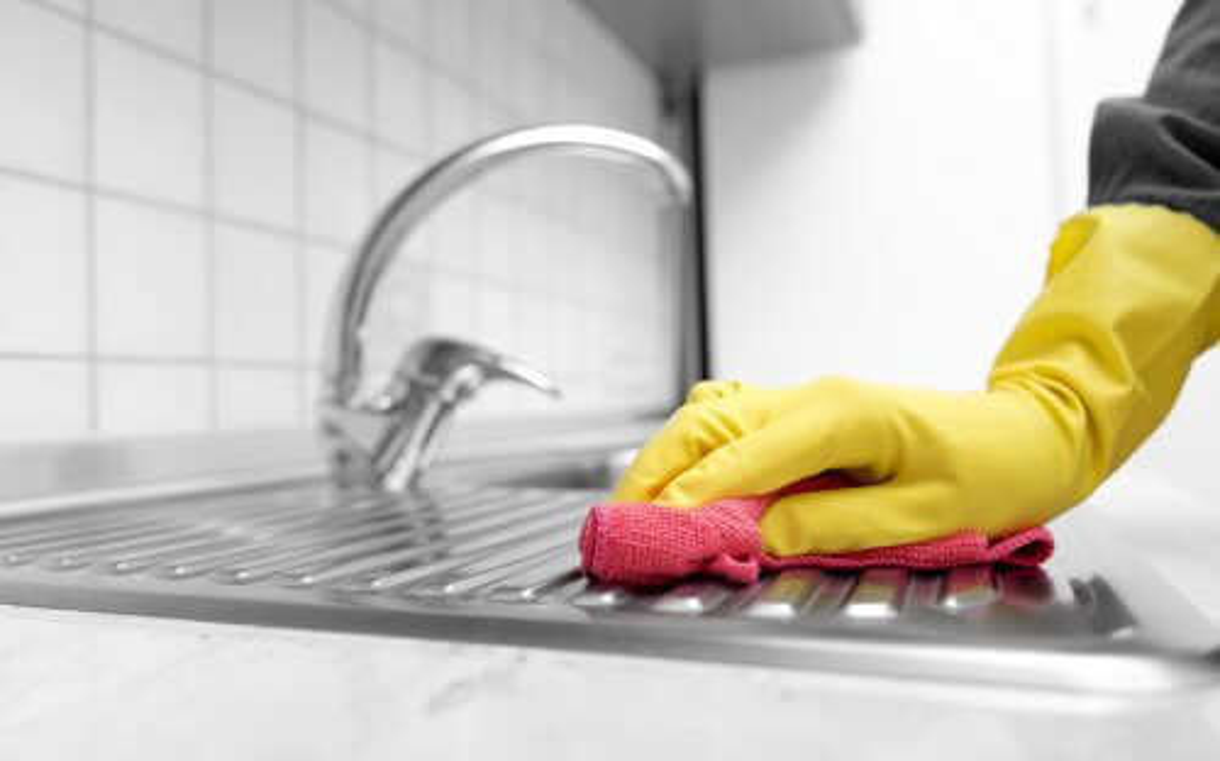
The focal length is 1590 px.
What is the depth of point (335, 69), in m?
1.235
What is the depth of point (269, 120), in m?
1.133
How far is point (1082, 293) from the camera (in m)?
0.741
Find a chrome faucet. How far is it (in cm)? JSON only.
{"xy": [437, 364], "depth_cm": 106.7}
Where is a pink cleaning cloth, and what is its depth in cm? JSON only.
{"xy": [742, 552], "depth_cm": 62.6}
